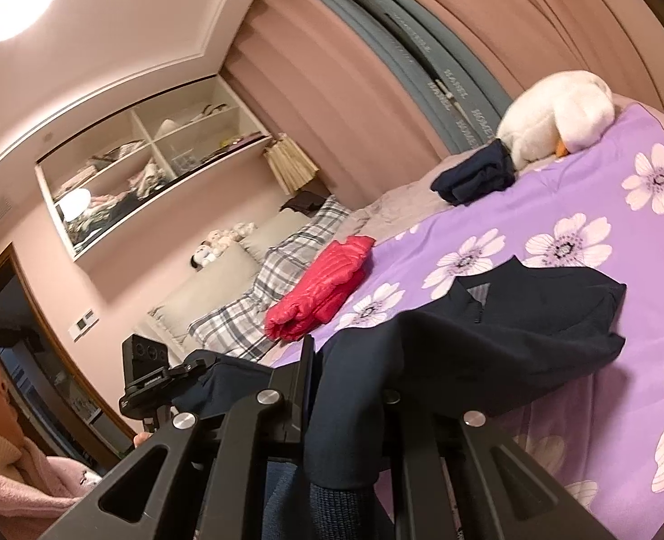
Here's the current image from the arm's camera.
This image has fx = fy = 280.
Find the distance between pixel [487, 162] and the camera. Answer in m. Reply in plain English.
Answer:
Its depth is about 0.67 metres.
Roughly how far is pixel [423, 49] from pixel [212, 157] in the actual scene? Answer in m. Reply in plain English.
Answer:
Roughly 1.47 metres.
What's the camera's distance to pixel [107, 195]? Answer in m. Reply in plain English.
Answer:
1.34 metres, roughly.
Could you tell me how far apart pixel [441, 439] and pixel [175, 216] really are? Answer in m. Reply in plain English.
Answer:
Around 1.99 metres, point to point.
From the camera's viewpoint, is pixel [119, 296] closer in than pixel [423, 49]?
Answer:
No
